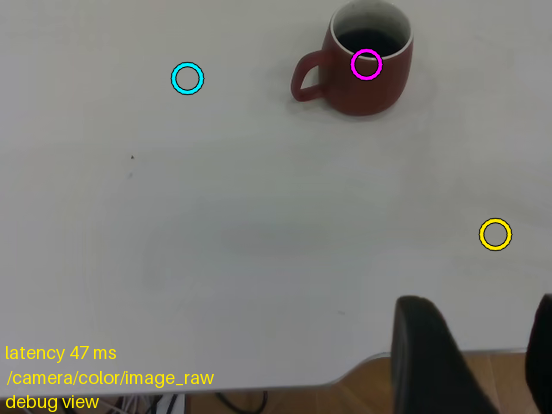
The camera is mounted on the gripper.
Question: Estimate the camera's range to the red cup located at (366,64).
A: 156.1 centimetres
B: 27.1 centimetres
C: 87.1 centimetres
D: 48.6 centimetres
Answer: D

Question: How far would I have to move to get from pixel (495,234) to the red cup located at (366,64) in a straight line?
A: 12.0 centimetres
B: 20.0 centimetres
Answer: B

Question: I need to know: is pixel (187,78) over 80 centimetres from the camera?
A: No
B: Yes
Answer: A

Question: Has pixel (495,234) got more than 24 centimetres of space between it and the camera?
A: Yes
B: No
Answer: A

